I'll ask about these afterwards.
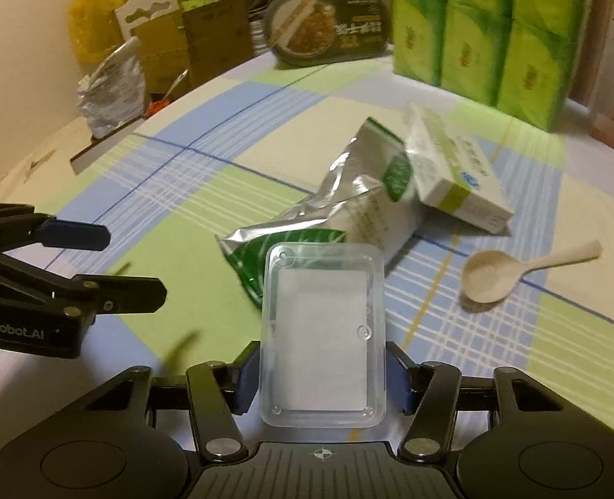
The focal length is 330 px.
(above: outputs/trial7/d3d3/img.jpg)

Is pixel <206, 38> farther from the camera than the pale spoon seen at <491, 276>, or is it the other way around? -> Pixel <206, 38>
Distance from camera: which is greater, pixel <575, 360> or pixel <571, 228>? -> Pixel <571, 228>
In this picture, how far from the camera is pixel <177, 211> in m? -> ~0.272 meters
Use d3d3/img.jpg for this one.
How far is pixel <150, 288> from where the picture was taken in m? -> ~0.156 meters
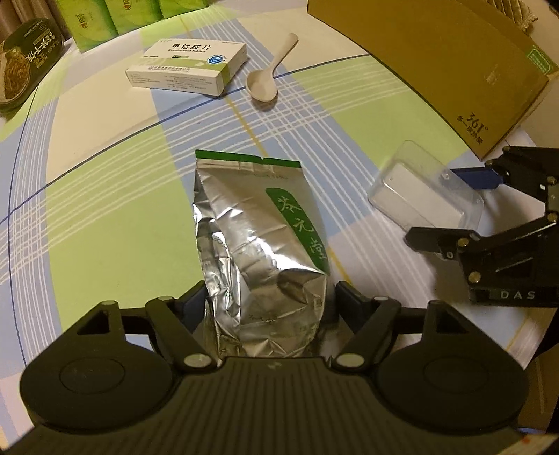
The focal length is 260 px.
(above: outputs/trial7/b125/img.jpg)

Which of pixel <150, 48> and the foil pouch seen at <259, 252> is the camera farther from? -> Pixel <150, 48>
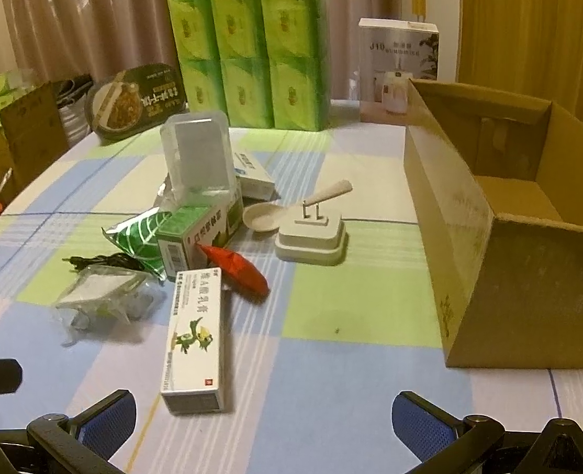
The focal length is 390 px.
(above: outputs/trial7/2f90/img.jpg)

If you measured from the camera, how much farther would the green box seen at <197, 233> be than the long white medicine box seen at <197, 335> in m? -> ~0.077 meters
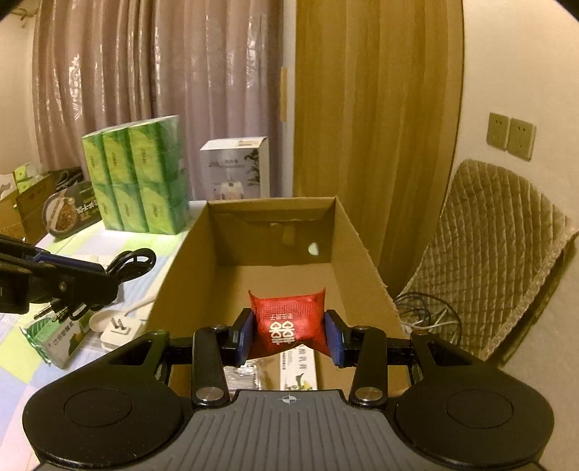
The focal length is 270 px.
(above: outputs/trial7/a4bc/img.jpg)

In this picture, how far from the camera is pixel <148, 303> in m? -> ~0.396 meters
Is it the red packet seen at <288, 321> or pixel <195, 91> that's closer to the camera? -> The red packet seen at <288, 321>
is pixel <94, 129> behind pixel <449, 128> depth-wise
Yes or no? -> Yes
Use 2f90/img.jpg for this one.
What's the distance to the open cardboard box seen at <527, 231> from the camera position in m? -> ~0.187 meters
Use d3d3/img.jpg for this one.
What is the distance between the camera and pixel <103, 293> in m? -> ~0.131 meters
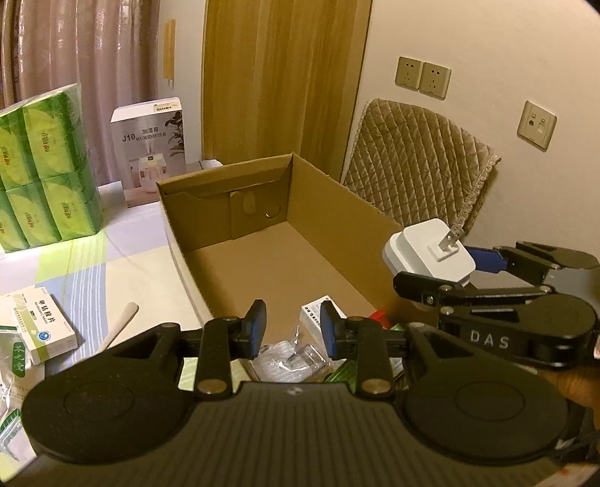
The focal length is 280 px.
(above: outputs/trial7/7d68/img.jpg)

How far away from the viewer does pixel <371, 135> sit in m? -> ~0.738 meters
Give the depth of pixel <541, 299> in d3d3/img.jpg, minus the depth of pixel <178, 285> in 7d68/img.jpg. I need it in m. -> -0.169 meters
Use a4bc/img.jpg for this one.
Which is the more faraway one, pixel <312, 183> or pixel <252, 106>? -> Pixel <252, 106>
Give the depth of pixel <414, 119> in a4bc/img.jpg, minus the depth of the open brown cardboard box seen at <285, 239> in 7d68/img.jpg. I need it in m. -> 0.181 meters
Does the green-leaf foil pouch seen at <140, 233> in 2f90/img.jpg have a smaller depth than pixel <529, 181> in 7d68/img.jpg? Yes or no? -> Yes
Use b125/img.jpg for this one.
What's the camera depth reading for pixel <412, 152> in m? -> ~0.207 meters
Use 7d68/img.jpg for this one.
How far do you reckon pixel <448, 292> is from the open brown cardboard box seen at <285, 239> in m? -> ~0.331 meters
